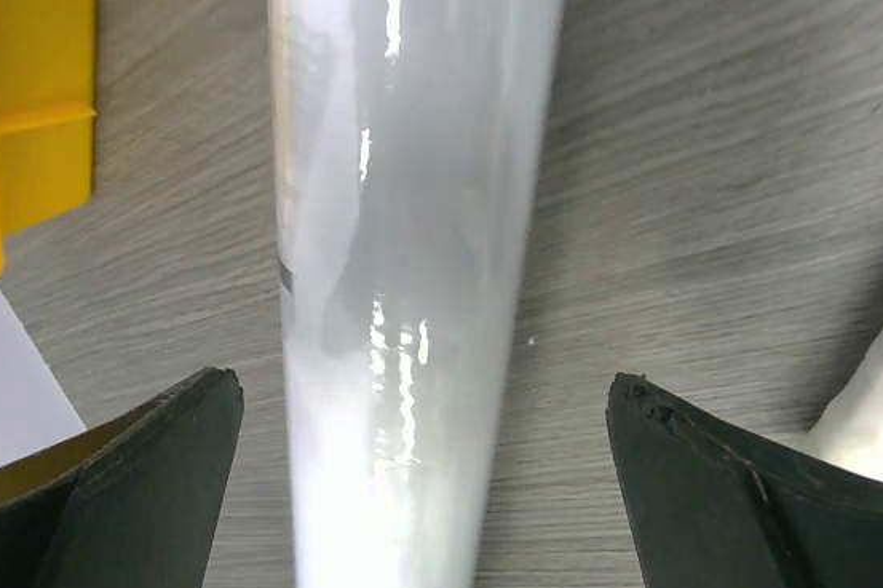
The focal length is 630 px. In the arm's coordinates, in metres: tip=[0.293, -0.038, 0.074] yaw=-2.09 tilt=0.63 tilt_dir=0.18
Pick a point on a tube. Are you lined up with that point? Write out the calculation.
Tube: at (412, 29)
Spot straight below the gripper: (423, 385)
Error right in the image ≈ 0.001 m
Error up in the image ≈ 0.077 m
Image right, in the arm's axes = (cos(yaw), sin(yaw)) = (cos(-2.09), sin(-2.09)) = (-0.496, -0.868)
Image up, in the arm's axes = (-sin(yaw), cos(yaw)) = (0.868, -0.496)
Move = error right · image right + error up · image up = 0.001 · (-0.496, -0.868) + 0.077 · (0.868, -0.496) = (0.066, -0.039) m
Target = tip + move = (0.293, -0.038) + (0.066, -0.039) = (0.359, -0.077) m
Length of the move = √(0.066² + (-0.039)²) = 0.077 m
Lined up (within 0.02 m)? 0.077 ≥ 0.02, so no
